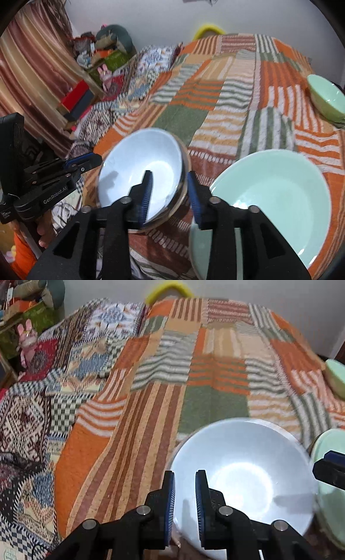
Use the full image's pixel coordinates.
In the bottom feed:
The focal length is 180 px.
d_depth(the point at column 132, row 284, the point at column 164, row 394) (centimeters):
79.7
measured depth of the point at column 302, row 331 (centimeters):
142.1
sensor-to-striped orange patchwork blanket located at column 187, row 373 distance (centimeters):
32.9
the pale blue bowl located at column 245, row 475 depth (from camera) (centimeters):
16.5
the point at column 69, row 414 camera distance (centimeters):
41.5
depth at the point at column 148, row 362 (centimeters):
38.4
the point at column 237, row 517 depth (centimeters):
6.8
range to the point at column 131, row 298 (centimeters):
118.8
